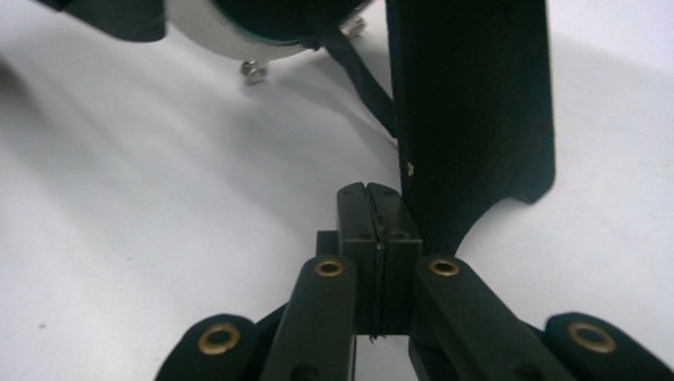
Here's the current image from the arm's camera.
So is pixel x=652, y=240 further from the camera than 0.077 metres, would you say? yes
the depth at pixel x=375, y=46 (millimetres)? 175 millimetres
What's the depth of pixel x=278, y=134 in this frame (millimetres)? 144 millimetres
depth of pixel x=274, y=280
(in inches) 4 inches
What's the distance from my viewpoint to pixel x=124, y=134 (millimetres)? 145 millimetres
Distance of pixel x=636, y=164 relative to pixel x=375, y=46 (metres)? 0.12 metres
